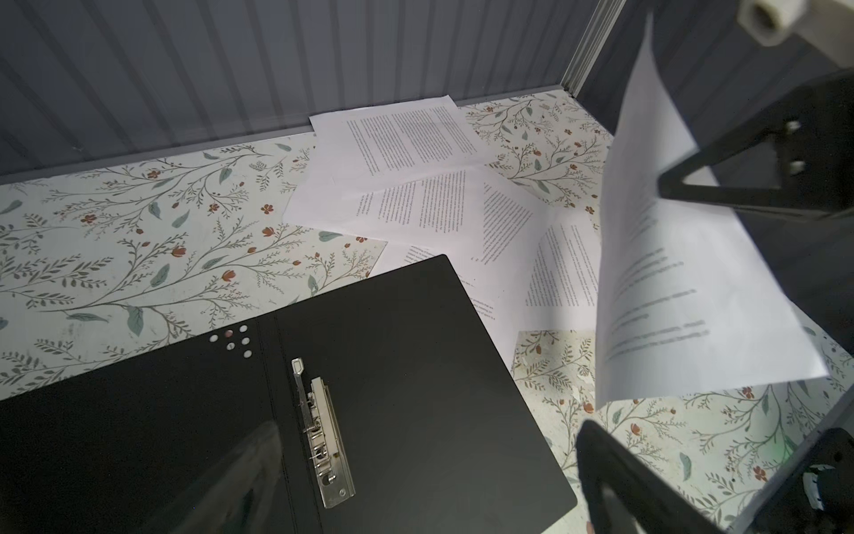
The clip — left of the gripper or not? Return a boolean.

true

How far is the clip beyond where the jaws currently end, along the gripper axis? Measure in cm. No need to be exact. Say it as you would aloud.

thirteen centimetres

